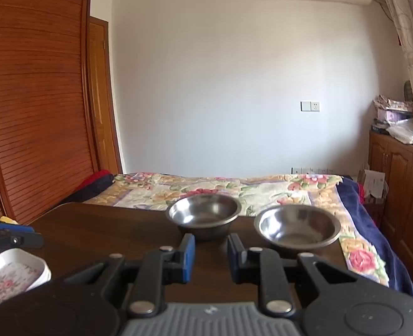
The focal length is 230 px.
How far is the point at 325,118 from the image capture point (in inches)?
70.09

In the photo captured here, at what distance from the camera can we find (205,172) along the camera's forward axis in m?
2.210

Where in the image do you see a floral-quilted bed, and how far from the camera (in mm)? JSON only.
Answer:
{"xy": [211, 186], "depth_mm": 1321}

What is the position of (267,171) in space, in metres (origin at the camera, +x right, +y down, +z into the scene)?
(0.549, 0.026, 2.042)

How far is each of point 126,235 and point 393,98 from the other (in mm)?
2271

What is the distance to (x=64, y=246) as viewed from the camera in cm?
35.8

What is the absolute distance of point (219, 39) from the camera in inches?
72.80

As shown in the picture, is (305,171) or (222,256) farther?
(305,171)

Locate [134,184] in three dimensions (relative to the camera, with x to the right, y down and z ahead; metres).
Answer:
(-0.436, 0.096, 1.369)

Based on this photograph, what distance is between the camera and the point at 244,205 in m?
1.054

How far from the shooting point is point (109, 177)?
4.489 ft

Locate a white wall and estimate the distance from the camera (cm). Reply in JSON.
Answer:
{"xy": [227, 88], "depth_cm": 195.2}

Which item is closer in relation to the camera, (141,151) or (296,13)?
(296,13)

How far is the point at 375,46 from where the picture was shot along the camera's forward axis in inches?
57.08

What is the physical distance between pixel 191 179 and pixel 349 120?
1439mm

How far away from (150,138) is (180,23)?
118.9 cm

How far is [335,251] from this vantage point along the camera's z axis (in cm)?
28.6

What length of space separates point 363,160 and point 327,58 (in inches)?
37.56

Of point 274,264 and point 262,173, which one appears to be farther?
point 262,173
